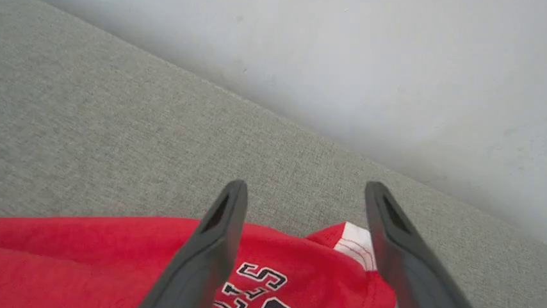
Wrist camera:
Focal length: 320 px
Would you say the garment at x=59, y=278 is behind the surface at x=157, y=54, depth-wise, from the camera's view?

No.

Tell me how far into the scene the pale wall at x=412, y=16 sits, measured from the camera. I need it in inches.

8.9

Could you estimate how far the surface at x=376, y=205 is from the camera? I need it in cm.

9.3

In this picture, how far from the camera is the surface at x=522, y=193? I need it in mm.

315

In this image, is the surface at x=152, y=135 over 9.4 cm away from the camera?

Yes.

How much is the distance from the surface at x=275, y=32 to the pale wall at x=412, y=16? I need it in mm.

122

